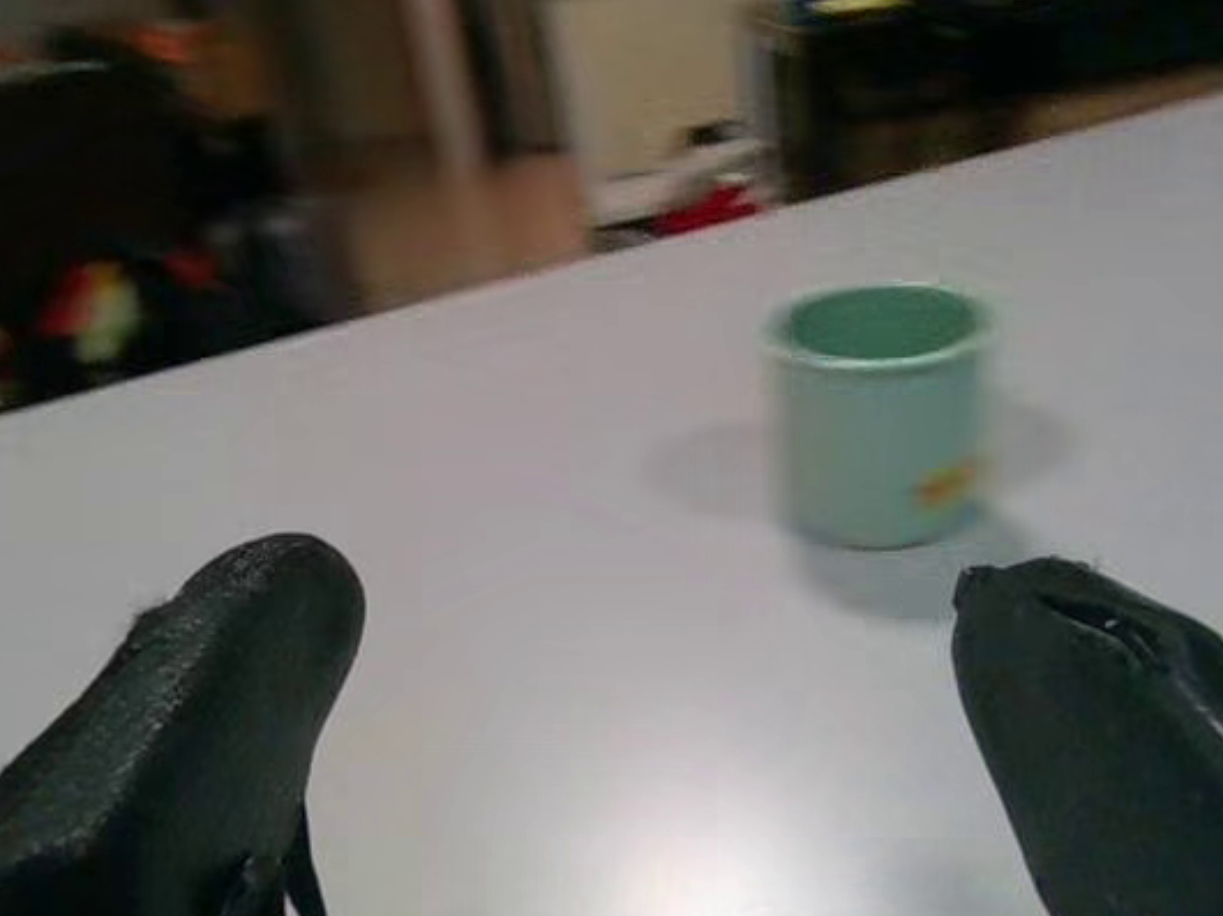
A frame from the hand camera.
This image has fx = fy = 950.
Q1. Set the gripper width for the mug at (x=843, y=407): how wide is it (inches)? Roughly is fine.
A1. 3 in.

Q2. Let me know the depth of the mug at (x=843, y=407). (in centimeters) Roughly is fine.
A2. 32 cm.

